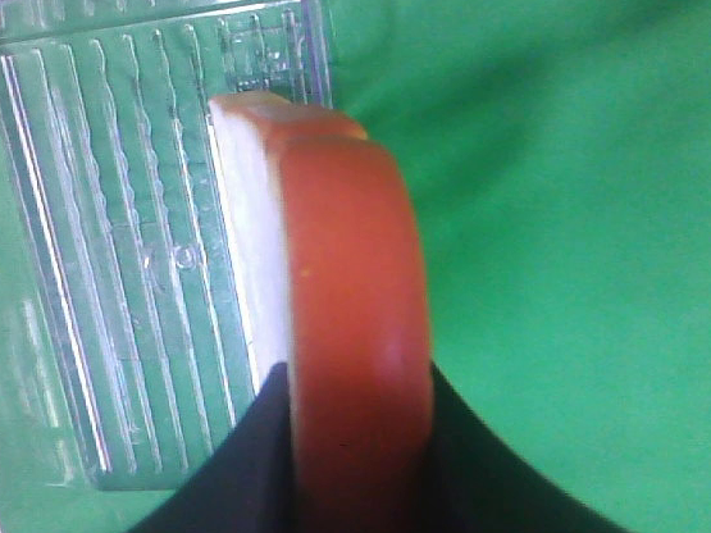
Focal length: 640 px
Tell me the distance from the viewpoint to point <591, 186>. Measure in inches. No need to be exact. roughly 8 in
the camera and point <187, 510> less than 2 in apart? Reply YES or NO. NO
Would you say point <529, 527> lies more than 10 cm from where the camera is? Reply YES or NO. NO
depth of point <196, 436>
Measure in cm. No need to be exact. roughly 25 cm
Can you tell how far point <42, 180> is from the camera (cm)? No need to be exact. roughly 23 cm
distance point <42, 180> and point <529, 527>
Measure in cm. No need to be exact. roughly 22 cm
